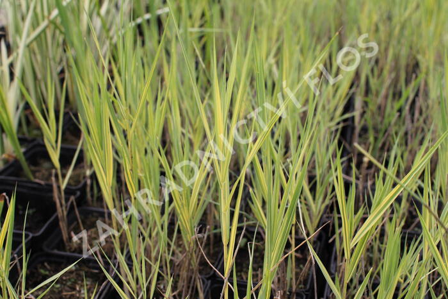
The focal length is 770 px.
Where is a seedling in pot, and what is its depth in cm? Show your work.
Location: (55, 149)
Edges: (48, 75), (68, 246)
Span in the image = √((68 − 48)² + (246 − 75)²) = 172 px
Real span ≈ 25.0 cm
Depth = focal length × real span / span in the image = 770 × 25.0 / 172 = 111.9 cm
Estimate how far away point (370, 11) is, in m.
1.517
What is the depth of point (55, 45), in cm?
142.0
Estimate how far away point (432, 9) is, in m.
1.480
